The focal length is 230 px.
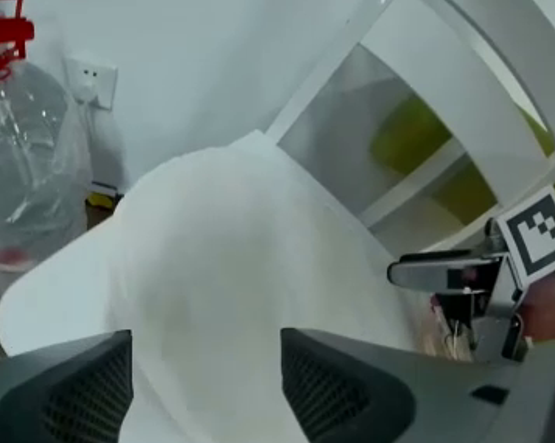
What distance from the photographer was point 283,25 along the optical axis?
31.2 cm

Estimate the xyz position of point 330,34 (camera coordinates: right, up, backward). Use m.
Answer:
(0.104, 0.301, -0.334)

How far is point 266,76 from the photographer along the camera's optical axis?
1.233 feet

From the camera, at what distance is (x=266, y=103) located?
416 mm

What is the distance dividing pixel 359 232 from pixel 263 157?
0.192m

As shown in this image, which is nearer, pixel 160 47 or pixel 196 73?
pixel 160 47

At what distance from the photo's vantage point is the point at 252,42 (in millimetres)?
324

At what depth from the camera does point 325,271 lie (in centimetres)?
26.8

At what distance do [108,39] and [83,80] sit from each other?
9.2 centimetres

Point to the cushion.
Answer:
(227, 265)

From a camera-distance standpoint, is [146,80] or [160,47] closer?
[160,47]

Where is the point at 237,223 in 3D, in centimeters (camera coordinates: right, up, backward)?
(-3.7, -0.2, -21.7)

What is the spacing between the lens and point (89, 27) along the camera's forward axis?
0.221m

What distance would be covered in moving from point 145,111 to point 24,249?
32.4 centimetres

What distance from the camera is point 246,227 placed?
22.2cm

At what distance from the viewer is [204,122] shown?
0.419m

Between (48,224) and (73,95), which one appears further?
(73,95)

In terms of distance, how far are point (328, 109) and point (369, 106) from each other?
2.62 inches
